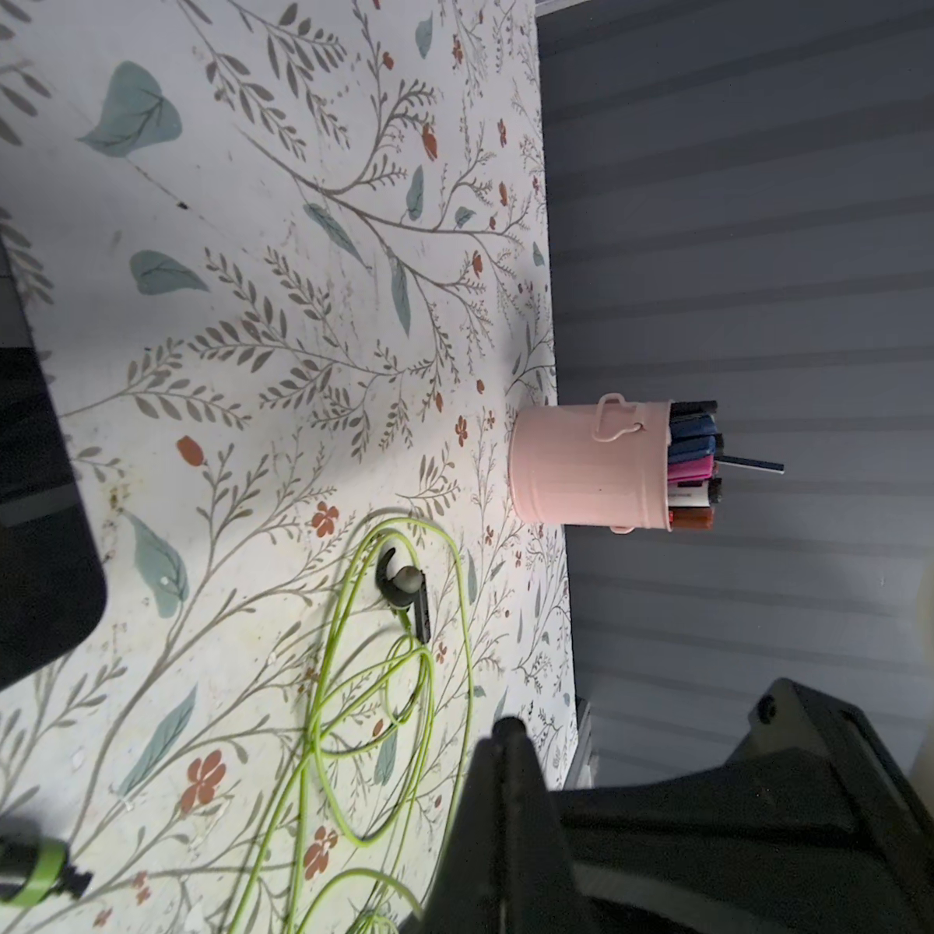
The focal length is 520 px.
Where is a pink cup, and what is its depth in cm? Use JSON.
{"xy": [585, 452], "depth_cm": 37.5}
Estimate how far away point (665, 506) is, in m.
0.36
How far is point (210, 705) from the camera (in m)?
0.17
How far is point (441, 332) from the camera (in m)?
0.30
